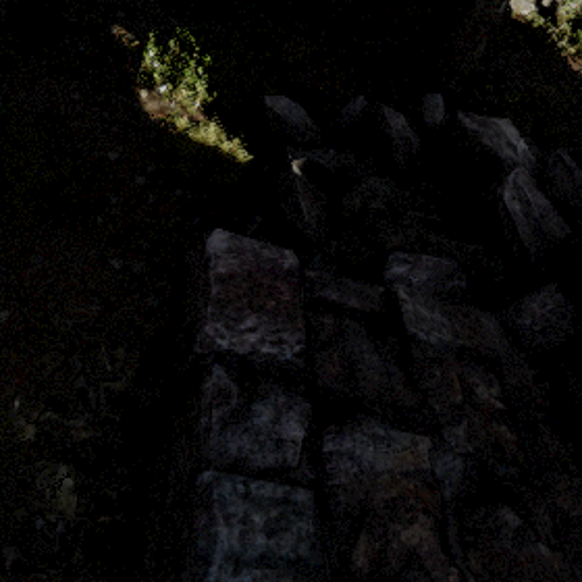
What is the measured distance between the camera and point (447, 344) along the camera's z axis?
3905 millimetres

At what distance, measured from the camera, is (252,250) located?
3676mm

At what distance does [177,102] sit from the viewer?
5.84 metres

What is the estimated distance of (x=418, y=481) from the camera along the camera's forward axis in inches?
124

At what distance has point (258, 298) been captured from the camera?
3451 millimetres

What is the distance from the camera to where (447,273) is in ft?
14.2

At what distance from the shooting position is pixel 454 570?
2919 millimetres

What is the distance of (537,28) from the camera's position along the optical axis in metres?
8.99

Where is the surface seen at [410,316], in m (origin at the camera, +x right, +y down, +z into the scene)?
(0.67, 0.12, 3.92)

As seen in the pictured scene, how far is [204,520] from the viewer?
250cm
